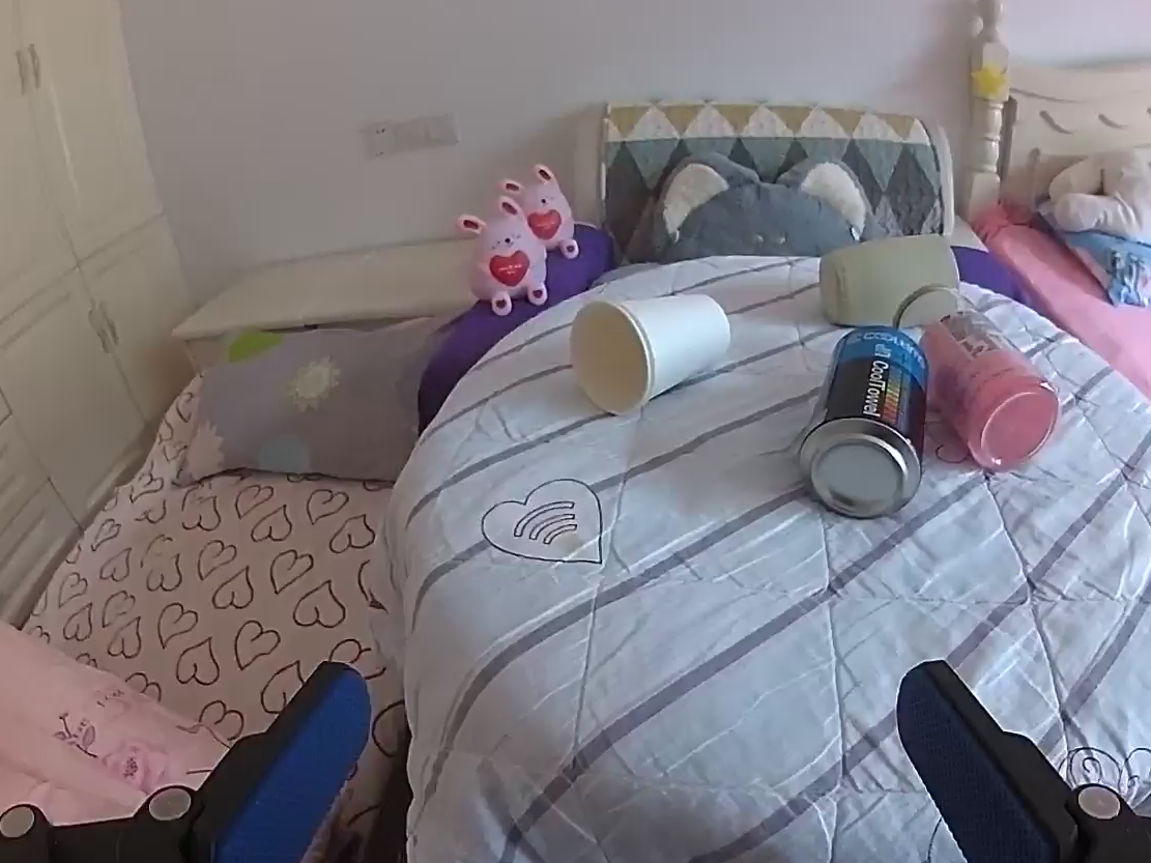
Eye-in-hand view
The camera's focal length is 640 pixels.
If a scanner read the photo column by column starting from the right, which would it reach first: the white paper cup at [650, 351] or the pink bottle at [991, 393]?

The pink bottle.

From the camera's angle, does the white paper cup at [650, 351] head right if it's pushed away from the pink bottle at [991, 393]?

No.

